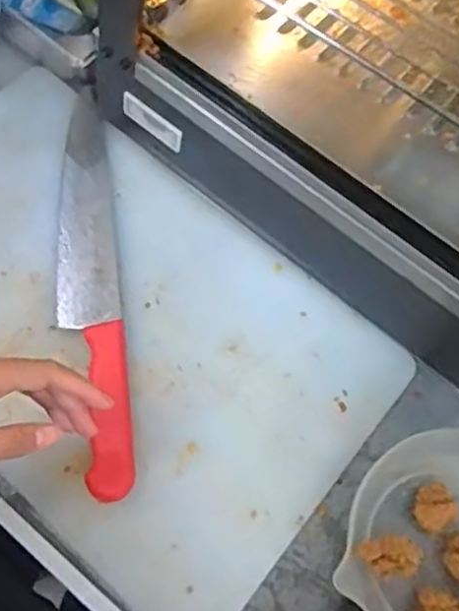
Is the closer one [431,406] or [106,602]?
[106,602]

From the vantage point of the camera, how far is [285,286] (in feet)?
1.921

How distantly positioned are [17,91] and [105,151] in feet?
0.336

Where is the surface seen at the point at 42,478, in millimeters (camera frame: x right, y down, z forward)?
(-137, 124, 498)

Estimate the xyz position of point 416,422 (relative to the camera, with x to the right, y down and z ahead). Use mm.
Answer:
(139, 87, 552)

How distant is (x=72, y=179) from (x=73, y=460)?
0.244 metres

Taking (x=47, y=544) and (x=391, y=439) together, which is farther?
(x=391, y=439)

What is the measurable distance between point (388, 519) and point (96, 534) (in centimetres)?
20.9

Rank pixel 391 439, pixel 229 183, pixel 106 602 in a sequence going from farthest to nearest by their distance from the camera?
pixel 229 183 > pixel 391 439 > pixel 106 602

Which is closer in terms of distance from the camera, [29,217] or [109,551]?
[109,551]

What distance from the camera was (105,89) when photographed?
2.016 feet

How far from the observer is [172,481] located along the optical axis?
515 millimetres

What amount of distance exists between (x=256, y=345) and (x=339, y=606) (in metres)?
0.193

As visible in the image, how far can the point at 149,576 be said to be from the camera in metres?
0.492

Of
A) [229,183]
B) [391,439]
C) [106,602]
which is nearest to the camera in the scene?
[106,602]

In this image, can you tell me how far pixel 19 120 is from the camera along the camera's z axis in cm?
60.3

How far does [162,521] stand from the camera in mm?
504

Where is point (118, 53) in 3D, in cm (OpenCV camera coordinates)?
(-8.6, -19.5, 51.4)

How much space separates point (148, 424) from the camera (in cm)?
52.4

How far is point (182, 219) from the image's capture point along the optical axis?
0.599m

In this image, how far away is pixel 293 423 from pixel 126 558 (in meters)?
0.157

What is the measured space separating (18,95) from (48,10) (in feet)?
0.410

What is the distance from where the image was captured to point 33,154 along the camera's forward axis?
1.953ft
